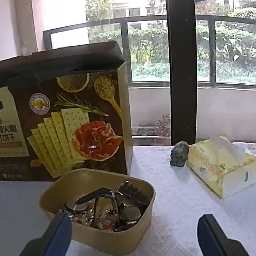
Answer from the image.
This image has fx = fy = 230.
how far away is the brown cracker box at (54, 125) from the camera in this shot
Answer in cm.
40.4

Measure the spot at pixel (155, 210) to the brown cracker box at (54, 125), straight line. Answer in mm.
229

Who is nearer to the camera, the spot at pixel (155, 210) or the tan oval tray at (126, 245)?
tan oval tray at (126, 245)

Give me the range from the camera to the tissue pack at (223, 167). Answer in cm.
35.9

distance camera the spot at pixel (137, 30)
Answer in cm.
200.1

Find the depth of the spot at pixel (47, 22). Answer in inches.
80.5

